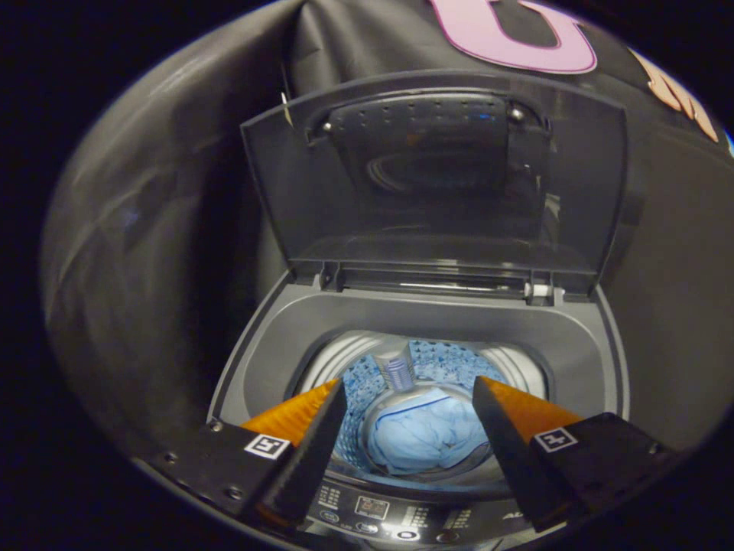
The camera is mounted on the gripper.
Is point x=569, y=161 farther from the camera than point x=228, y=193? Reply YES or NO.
NO
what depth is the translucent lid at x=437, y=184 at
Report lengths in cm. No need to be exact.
19 cm
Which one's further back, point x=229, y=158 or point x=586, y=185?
Point x=229, y=158
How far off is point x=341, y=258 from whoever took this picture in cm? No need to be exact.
29 cm
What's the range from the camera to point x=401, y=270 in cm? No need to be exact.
26 cm
